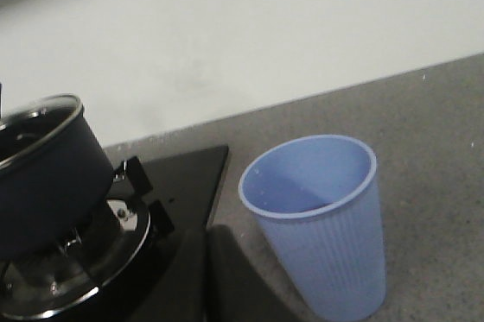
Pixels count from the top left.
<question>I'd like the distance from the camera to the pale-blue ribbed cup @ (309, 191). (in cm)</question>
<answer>Maybe 30.2 cm.</answer>
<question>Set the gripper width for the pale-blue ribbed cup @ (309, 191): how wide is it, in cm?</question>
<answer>Just about 6.7 cm.</answer>
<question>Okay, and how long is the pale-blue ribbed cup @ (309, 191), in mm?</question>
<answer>Roughly 118 mm.</answer>
